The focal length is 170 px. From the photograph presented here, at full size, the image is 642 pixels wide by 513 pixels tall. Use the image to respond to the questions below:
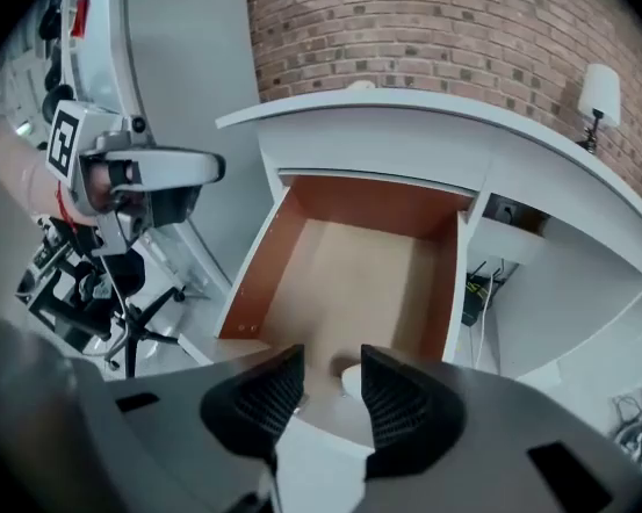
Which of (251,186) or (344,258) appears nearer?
(344,258)

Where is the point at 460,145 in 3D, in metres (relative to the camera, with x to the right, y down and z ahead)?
(0.146, -0.120, 0.138)

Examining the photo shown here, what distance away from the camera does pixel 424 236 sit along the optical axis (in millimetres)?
288

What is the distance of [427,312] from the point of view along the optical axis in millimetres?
247

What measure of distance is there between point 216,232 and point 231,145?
12.87 inches

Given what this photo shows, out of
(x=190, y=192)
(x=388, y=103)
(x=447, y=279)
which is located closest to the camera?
(x=388, y=103)

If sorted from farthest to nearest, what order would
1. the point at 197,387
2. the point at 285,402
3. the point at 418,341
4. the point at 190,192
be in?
the point at 418,341
the point at 190,192
the point at 285,402
the point at 197,387

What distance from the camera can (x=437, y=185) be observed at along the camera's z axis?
18.8cm

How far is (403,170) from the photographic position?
0.623 ft

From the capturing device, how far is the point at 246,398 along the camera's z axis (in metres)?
0.052

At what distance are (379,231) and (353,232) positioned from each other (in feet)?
0.166

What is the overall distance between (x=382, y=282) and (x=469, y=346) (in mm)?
682

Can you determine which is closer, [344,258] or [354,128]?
[354,128]

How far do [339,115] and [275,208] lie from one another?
0.564 ft

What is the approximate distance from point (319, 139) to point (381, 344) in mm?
307

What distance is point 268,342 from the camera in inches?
11.62

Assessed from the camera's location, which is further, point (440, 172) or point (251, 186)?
point (251, 186)

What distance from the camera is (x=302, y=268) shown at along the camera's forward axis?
1.114 ft

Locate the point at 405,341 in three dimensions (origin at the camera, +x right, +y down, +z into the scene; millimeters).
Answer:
(132, 134, 240)

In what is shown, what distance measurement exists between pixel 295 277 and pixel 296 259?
0.127 ft

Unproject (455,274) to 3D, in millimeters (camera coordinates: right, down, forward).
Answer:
(159, 20, 175)

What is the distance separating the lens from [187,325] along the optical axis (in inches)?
31.28

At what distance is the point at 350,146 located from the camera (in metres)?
0.195
